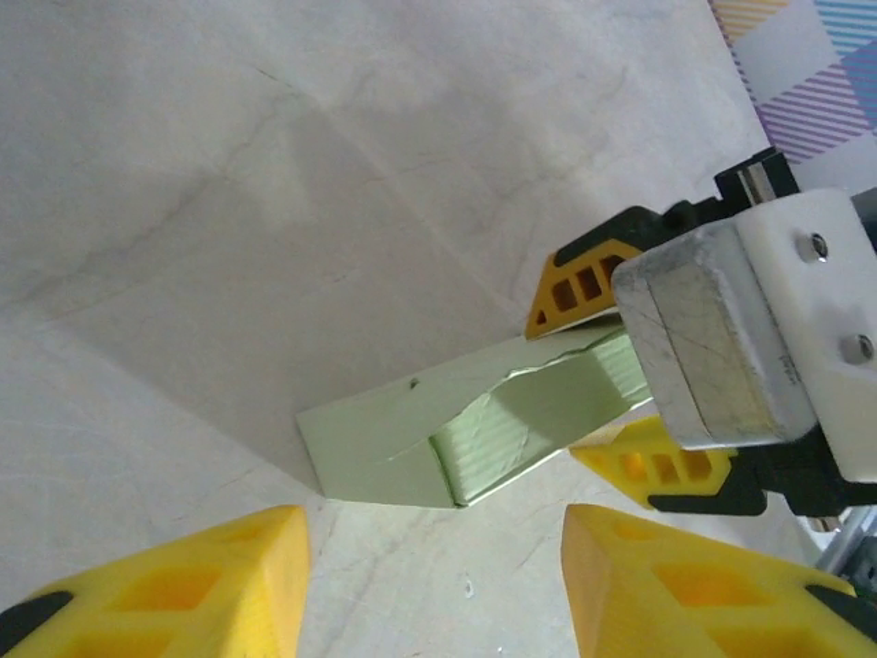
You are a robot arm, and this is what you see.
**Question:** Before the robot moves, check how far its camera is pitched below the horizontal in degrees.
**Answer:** 53

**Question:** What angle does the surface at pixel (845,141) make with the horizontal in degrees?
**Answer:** 89

